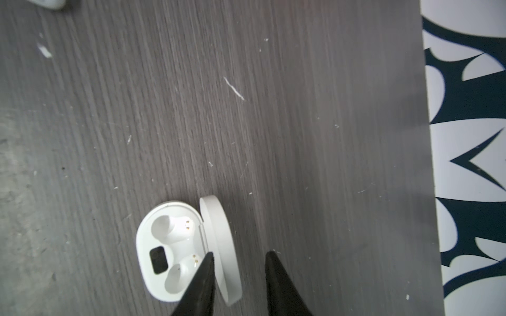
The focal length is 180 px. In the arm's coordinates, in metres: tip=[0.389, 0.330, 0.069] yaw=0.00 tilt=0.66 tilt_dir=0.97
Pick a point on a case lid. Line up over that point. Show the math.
Case lid: at (217, 228)
Spot straight below the gripper: (240, 260)
Gap right in the image ≈ -0.013 m
Gap up in the image ≈ 0.017 m
Image right, in the arm's axes = (cos(yaw), sin(yaw)) = (cos(0.00), sin(0.00)) = (1.000, 0.000)
Image up, in the arm's axes = (-sin(yaw), cos(yaw)) = (0.000, 1.000)
Move = gap right × image right + gap up × image up = -0.013 × (1.000, 0.000) + 0.017 × (0.000, 1.000) = (-0.013, 0.017) m
New position = tip + move = (0.389, 0.330) + (-0.013, 0.017) = (0.376, 0.347) m
Distance to move = √((-0.013)² + 0.017²) = 0.021 m
Lined up already (within 0.02 m)? 0.021 ≥ 0.02, so no
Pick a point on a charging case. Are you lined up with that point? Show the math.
Charging case: at (176, 238)
Spot straight below the gripper: (240, 260)
Gap right in the image ≈ -0.030 m
Gap up in the image ≈ 0.005 m
Image right, in the arm's axes = (cos(yaw), sin(yaw)) = (cos(0.00), sin(0.00)) = (1.000, 0.000)
Image up, in the arm's axes = (-sin(yaw), cos(yaw)) = (0.000, 1.000)
Move = gap right × image right + gap up × image up = -0.030 × (1.000, 0.000) + 0.005 × (0.000, 1.000) = (-0.030, 0.005) m
New position = tip + move = (0.389, 0.330) + (-0.030, 0.005) = (0.359, 0.335) m
Distance to move = √((-0.030)² + 0.005²) = 0.030 m
Lined up (within 0.02 m)? 0.030 ≥ 0.02, so no
